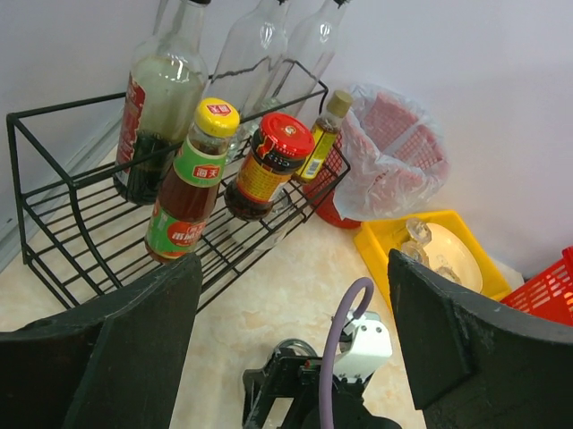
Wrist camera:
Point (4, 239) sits 438 millimetres from the camera.
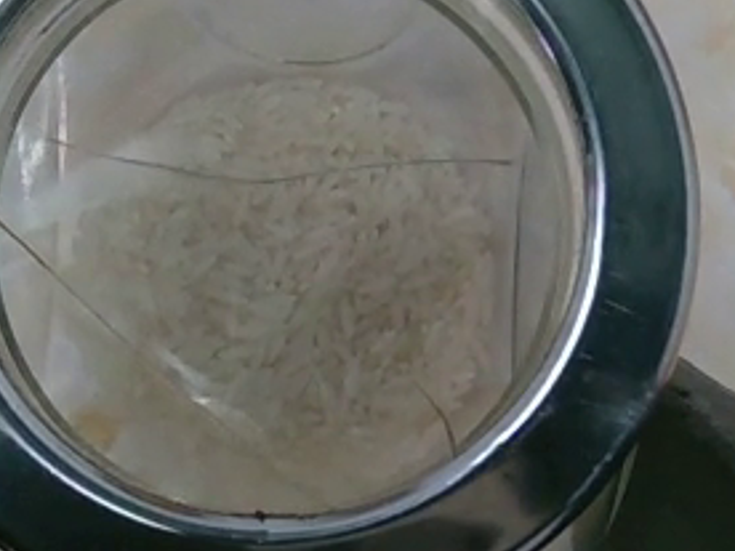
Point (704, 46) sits 194 millimetres from the camera.
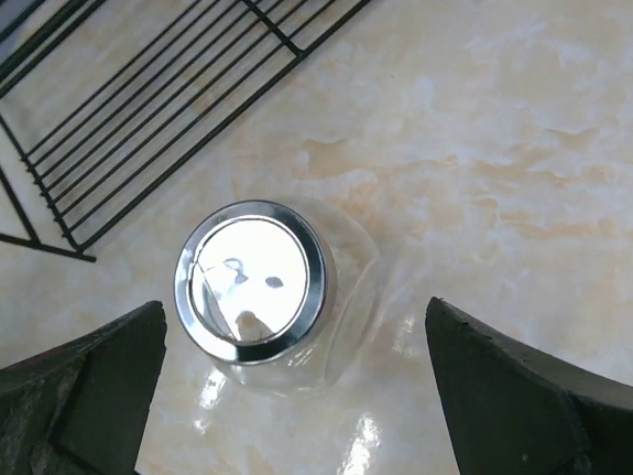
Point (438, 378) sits 135 millimetres from the camera.
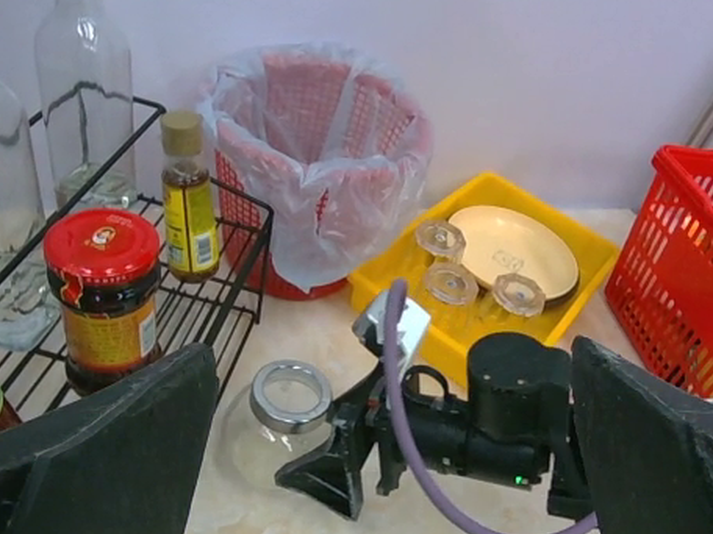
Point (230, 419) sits 619 millimetres from the camera.
